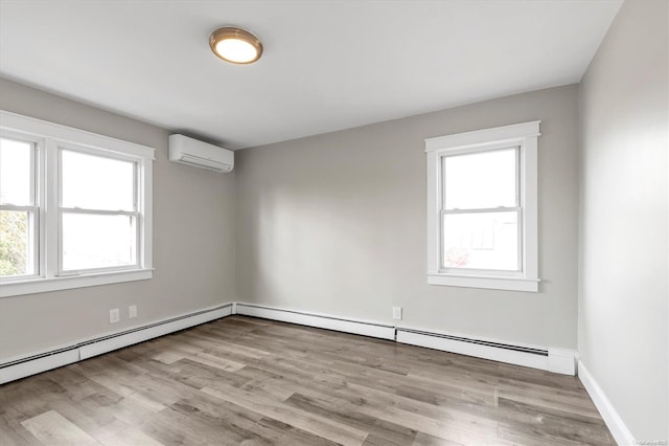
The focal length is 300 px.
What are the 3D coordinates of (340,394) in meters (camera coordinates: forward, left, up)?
(2.29, -0.04, -1.29)

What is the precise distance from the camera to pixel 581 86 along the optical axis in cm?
255

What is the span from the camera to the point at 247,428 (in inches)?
74.5

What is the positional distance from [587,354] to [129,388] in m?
3.58

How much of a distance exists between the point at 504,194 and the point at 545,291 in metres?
0.96

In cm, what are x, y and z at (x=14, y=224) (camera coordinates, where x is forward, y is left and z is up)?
(262, 277, -1)

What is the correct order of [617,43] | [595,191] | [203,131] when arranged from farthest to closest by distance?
[203,131] → [595,191] → [617,43]

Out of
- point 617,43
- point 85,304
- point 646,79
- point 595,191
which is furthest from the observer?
point 85,304

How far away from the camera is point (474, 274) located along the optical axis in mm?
3055

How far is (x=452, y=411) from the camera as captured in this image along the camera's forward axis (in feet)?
6.76

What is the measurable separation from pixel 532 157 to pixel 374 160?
1.57 m

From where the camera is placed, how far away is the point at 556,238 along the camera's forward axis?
2697mm

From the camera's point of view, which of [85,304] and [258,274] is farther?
[258,274]

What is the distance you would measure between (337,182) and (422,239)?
1.28m

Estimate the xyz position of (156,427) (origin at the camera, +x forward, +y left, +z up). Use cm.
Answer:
(190, 112, -128)

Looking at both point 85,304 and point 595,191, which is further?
point 85,304

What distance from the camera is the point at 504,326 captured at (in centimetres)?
288

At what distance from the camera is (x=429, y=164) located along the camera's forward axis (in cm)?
326

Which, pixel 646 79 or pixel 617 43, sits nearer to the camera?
pixel 646 79

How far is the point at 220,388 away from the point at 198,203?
2572mm

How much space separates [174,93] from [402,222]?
8.58ft

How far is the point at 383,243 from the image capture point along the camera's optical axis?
352 cm

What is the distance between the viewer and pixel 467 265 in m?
3.14
